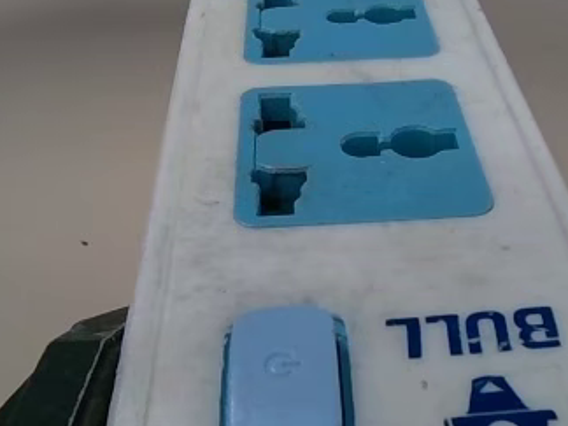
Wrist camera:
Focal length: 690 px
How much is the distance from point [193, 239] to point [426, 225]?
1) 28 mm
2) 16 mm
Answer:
1) 28 mm
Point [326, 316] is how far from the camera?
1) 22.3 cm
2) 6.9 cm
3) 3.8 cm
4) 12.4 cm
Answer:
2) 6.9 cm
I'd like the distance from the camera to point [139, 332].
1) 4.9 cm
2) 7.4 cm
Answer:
2) 7.4 cm
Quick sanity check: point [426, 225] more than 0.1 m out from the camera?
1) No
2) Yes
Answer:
1) No
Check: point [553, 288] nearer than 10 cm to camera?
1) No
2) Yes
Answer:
2) Yes
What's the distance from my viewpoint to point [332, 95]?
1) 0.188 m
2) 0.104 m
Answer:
2) 0.104 m
